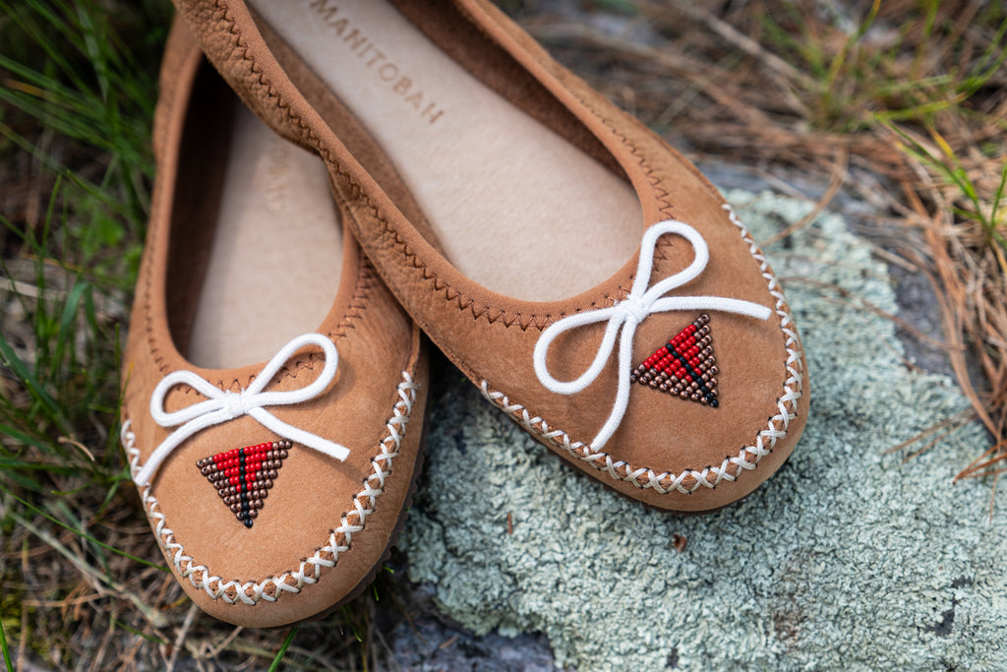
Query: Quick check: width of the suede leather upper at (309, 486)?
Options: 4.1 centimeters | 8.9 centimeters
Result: 8.9 centimeters
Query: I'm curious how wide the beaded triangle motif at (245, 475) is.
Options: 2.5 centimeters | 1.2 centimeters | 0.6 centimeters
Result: 2.5 centimeters
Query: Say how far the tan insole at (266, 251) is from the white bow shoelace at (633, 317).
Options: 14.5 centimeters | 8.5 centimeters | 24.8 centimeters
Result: 14.5 centimeters
